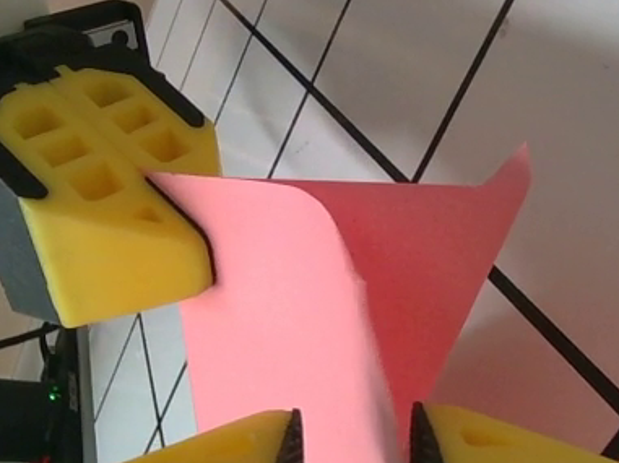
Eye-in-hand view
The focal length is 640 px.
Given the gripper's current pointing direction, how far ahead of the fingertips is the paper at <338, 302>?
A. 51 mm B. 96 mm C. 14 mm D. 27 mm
D
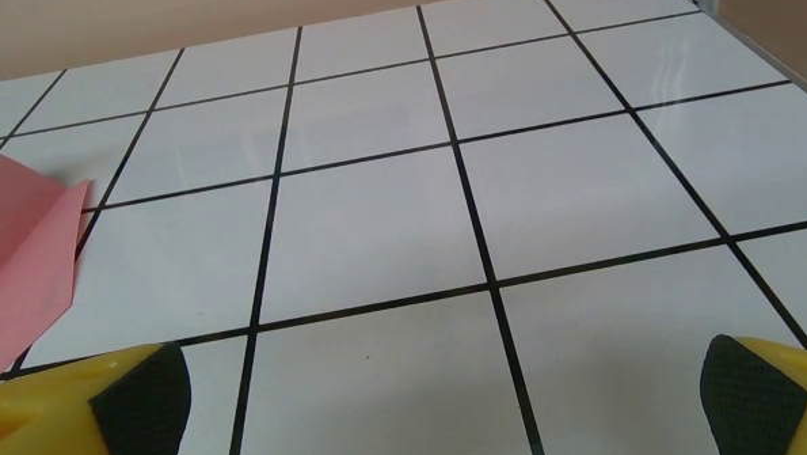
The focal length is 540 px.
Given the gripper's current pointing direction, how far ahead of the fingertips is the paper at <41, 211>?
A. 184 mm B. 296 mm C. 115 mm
A
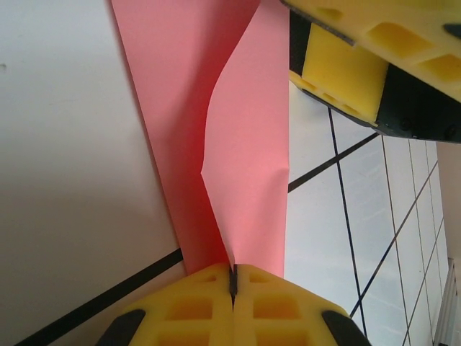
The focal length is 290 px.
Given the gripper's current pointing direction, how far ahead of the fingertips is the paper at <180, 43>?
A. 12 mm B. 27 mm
B
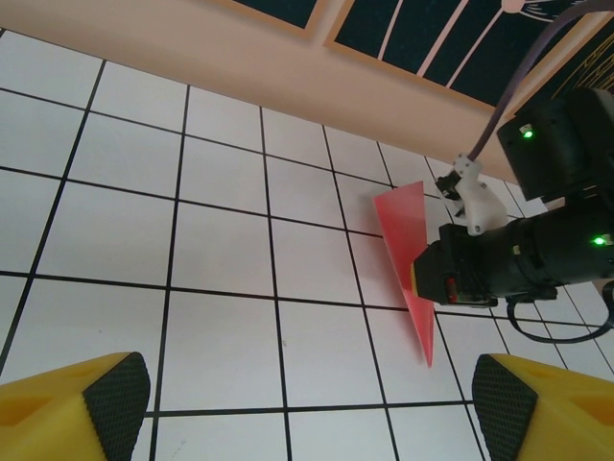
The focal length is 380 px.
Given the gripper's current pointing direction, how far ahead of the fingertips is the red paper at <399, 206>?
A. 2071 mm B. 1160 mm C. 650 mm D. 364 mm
D
